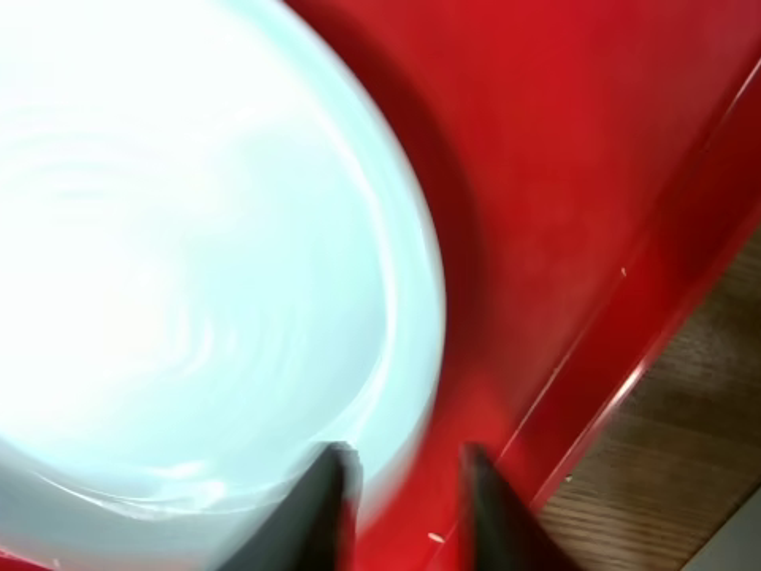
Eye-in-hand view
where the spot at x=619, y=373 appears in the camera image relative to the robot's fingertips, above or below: above
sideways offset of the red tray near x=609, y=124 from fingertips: 0.05 metres to the right
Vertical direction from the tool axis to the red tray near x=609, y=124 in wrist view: up
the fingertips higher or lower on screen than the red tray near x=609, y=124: lower
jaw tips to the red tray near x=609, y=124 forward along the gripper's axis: 0.06 metres
